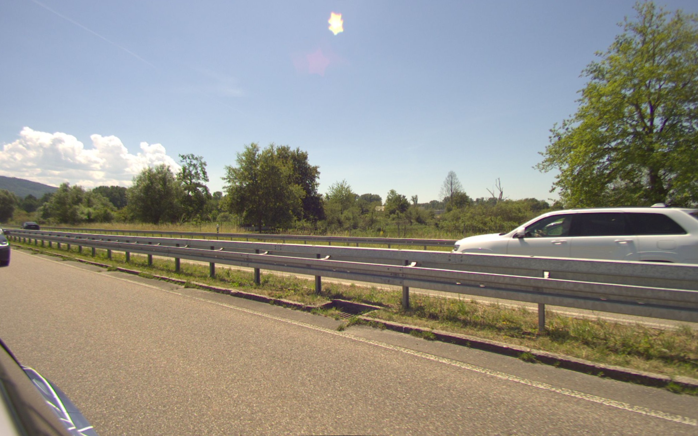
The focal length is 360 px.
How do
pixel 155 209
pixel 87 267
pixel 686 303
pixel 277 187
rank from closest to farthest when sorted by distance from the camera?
pixel 686 303 < pixel 87 267 < pixel 277 187 < pixel 155 209

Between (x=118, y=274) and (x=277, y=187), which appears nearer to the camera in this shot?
(x=118, y=274)

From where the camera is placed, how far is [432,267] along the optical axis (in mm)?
5216

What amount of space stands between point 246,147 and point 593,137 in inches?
1249

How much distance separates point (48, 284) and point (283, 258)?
6.21 metres

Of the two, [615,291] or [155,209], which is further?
[155,209]

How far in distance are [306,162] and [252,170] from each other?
2285 cm

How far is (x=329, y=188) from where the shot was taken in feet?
235

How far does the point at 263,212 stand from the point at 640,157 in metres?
31.4

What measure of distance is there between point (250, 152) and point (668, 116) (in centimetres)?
3377

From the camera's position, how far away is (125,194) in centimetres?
6077

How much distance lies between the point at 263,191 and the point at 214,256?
34352 millimetres

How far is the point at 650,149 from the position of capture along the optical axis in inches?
751

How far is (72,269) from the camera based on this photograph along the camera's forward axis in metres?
11.8

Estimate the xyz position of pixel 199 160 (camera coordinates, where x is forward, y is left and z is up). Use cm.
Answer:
(7735, 3079, 1175)

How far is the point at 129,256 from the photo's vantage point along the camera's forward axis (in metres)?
15.2

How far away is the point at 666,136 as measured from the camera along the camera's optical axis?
18574 millimetres

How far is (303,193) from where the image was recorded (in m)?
40.2

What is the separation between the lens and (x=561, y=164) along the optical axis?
23.3 meters

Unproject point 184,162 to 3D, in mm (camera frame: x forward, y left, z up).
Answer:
(77046, 33777, 11225)

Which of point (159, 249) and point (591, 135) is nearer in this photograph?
point (159, 249)

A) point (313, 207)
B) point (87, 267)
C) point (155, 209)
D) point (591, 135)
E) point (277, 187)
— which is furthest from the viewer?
point (155, 209)

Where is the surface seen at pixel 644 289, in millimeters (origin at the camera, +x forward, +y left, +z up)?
(3761, -3120, -734)
